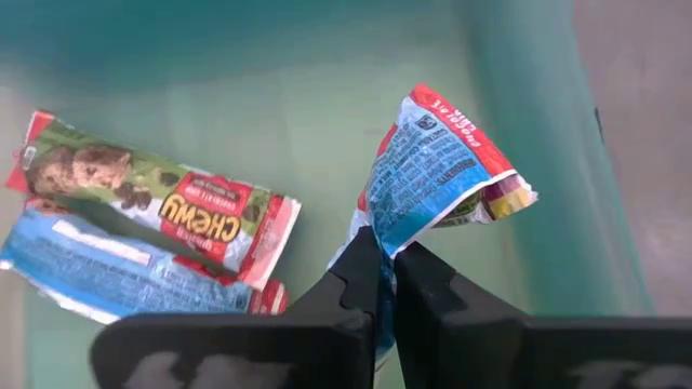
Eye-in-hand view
<question>Depth of the blue bar located at 433,173 from the viewer?</question>
<answer>8.6 centimeters</answer>
<question>Depth of point 36,339 from the viewer?</question>
<answer>15.7 centimeters</answer>
<question>Depth of point 389,23 from the viewer?</question>
<answer>17.3 centimeters</answer>
<question>Depth of point 640,270 from the viewer?</question>
<answer>14.6 centimeters</answer>
<question>Depth of point 427,160 from the viewer?</question>
<answer>8.9 centimeters</answer>
<question>Depth of point 149,237 from the viewer?</question>
<answer>15.0 centimeters</answer>
<question>What's the distance between the blue bar located at 433,173 and point 149,237?</question>
<answer>12.6 centimeters</answer>
<question>Depth estimate for point 454,65, please.</question>
<answer>16.7 centimeters</answer>
